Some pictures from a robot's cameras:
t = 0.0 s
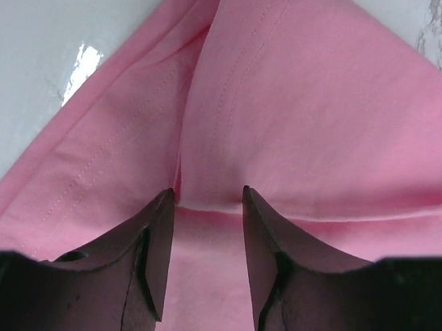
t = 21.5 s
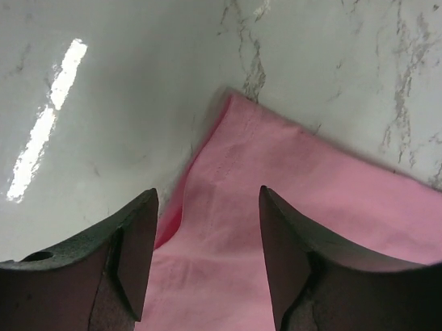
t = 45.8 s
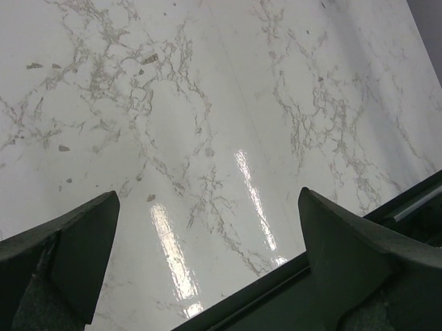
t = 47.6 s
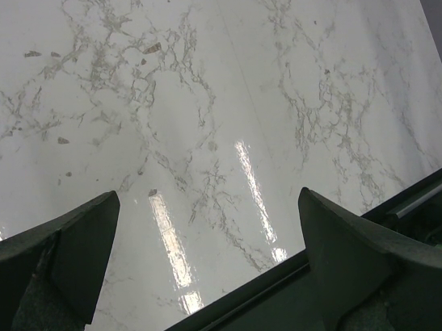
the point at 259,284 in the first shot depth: 0.100 m.
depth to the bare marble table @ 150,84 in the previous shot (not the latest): 0.373 m.
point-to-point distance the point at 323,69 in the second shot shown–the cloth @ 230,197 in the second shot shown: 0.087 m.
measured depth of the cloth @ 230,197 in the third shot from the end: 0.184 m.
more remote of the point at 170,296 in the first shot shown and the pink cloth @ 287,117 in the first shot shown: The point at 170,296 in the first shot shown.
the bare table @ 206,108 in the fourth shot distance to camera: 0.388 m.
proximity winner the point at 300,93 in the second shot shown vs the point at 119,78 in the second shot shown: The point at 119,78 in the second shot shown.
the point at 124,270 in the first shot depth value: 0.068 m.
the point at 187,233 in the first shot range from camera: 0.161 m.
